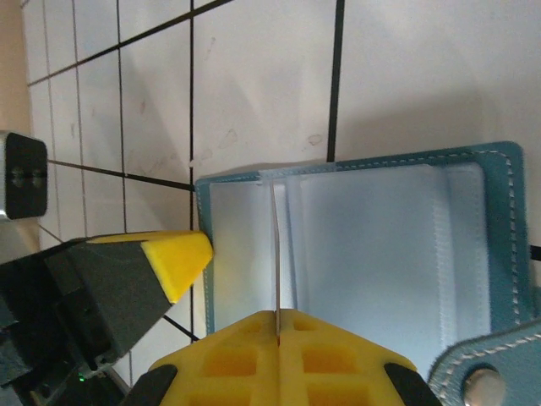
> Say which is nearer to the lens: point column 439, row 308 or point column 254, row 368.
point column 254, row 368
> Is point column 493, row 55 in excess of 20 cm from the lens? Write 1 for yes and 0 for no.
0
> depth from camera for point column 84, row 130
[cm]
33 cm
> Which lies at a shorter distance from the camera: point column 57, row 197 or point column 490, row 276?
point column 490, row 276
> I need the actual distance from point column 57, row 197 to point column 493, row 55, not the on-screen one. [cm]
46 cm
